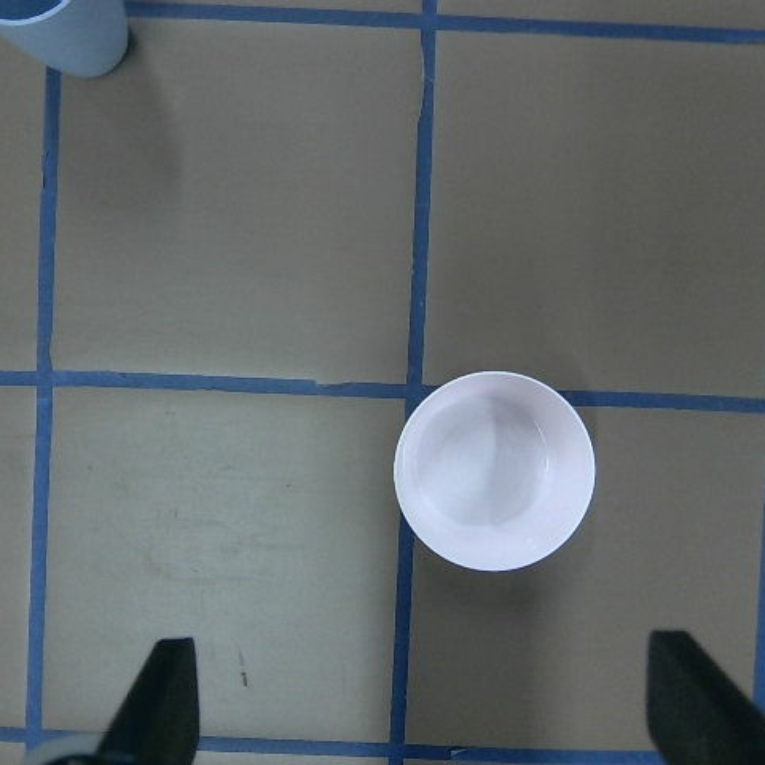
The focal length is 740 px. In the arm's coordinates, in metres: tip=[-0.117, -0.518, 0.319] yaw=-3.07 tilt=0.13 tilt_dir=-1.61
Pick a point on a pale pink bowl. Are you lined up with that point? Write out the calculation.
Pale pink bowl: at (494, 472)
Going straight down, the gripper lands at: (376, 482)
Offset right in the picture: about 0.076 m
Offset up in the picture: about 0.005 m
Picture right, in the arm's axes = (cos(yaw), sin(yaw)) = (cos(-3.07), sin(-3.07)) = (-0.997, -0.072)
Picture up, in the arm's axes = (-sin(yaw), cos(yaw)) = (0.072, -0.997)
Move = offset right * picture right + offset up * picture up = 0.076 * (-0.997, -0.072) + 0.005 * (0.072, -0.997) = (-0.075, -0.010) m
Target = tip + move = (-0.117, -0.518) + (-0.075, -0.010) = (-0.192, -0.528) m
Distance to move = sqrt((-0.075)^2 + (-0.010)^2) = 0.076 m
Lined up (within 0.02 m)? 0.076 >= 0.02, so no
